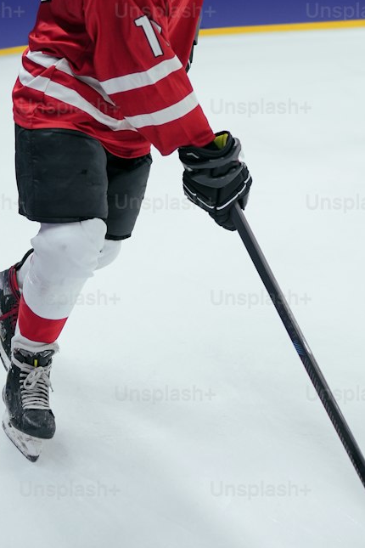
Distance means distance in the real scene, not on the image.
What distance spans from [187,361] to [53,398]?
1.16ft

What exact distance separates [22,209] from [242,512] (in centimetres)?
68

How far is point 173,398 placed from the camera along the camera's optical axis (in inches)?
97.4

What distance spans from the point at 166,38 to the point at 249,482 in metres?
0.84

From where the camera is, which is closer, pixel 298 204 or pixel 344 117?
pixel 298 204

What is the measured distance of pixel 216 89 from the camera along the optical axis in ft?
22.1

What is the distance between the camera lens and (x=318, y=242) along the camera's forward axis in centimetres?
359

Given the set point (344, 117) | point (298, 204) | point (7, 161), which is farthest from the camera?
point (344, 117)

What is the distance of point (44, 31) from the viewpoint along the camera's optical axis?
2.05 meters

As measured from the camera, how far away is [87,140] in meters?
2.05

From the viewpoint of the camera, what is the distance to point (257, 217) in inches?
152

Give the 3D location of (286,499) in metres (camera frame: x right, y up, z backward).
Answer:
(0.19, -0.41, -2.05)

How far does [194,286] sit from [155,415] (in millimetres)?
833

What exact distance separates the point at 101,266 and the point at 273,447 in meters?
0.50

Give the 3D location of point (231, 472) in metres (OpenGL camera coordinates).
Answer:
(0.09, -0.37, -2.15)

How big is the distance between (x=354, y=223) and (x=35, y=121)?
6.46 feet

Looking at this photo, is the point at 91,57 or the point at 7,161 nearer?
the point at 91,57

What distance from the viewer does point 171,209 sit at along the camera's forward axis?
13.2 feet

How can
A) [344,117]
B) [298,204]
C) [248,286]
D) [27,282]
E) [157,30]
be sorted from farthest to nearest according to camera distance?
[344,117], [298,204], [248,286], [27,282], [157,30]

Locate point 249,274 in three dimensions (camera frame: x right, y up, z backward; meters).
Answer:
(0.20, 0.00, -3.27)

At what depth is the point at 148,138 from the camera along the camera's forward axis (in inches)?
76.6

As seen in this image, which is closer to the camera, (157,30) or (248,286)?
(157,30)

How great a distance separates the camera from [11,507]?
205 cm
